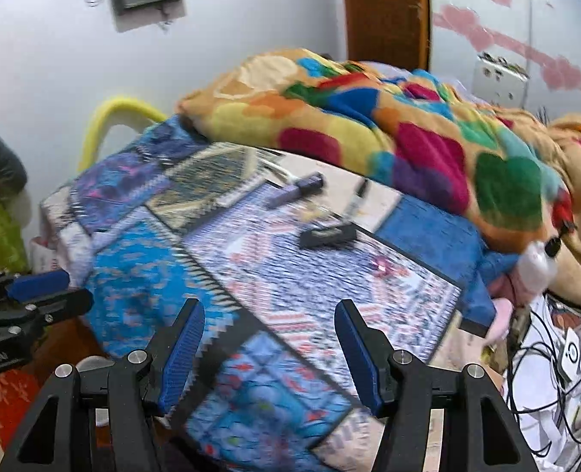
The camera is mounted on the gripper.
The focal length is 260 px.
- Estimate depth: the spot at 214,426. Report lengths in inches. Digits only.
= 9.1
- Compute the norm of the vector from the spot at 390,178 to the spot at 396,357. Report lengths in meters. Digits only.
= 0.404
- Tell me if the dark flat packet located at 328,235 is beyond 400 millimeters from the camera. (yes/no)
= No
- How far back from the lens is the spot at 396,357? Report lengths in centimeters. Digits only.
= 7.5
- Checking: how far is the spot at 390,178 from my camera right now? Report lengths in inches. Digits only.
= 16.9
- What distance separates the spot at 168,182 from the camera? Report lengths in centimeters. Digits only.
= 46.0
